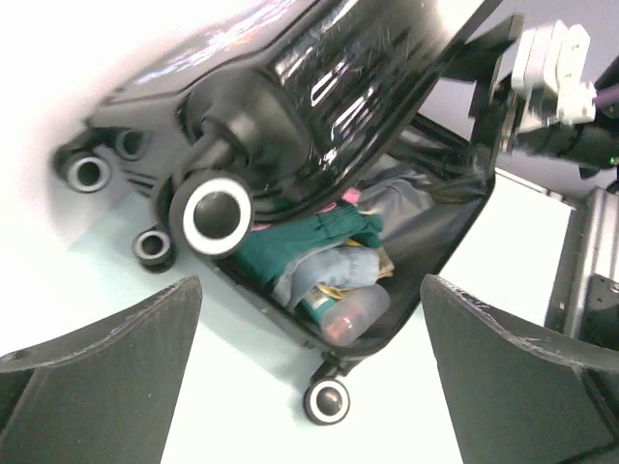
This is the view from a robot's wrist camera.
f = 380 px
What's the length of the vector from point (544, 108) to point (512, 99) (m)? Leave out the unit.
0.025

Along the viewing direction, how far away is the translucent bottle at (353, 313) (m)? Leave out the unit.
0.482

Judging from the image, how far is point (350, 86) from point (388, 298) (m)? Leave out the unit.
0.302

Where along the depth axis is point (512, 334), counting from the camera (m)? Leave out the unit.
0.086

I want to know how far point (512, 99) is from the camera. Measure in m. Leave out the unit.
0.302

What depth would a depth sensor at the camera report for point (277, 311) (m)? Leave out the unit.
0.444

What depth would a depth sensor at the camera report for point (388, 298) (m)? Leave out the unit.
0.507

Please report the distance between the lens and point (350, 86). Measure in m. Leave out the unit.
0.292

